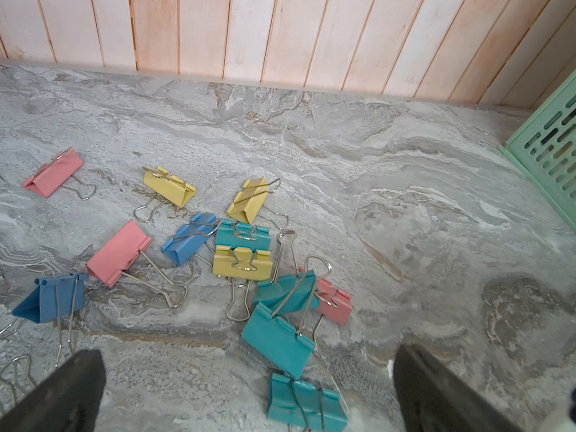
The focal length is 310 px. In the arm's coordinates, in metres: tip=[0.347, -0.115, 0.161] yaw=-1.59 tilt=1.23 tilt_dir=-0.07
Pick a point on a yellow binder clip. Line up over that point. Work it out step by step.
Yellow binder clip: pixel (242, 211)
Spot straight below the gripper: (216, 431)
Gap right in the picture ≈ 0.014 m
Gap up in the picture ≈ 0.160 m
Picture right, in the arm's axes = (cos(yaw), sin(yaw)) = (cos(-1.59), sin(-1.59)) = (-0.019, -1.000)
Picture up, in the arm's axes = (-sin(yaw), cos(yaw)) = (1.000, -0.019)
Move = gap right · picture right + gap up · picture up = 0.014 · (-0.019, -1.000) + 0.160 · (1.000, -0.019) = (0.160, -0.017) m
New position = tip + move = (0.347, -0.115) + (0.160, -0.017) = (0.507, -0.132) m
Distance to move = √(0.160² + (-0.017)²) = 0.161 m
Lined up before moving (within 0.02 m)? 0.161 ≥ 0.02, so no
